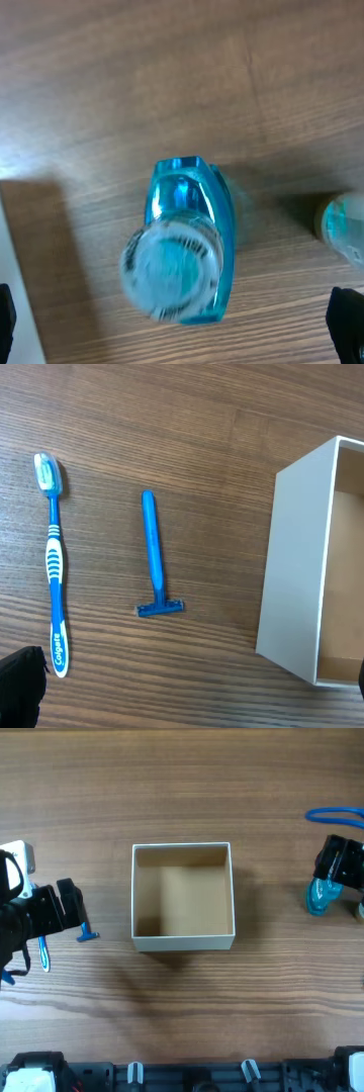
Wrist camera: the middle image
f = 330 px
In this image, the blue razor at [151, 556] sits on the gripper's left.
The blue-and-white toothbrush at [55, 561] lies to the gripper's left.
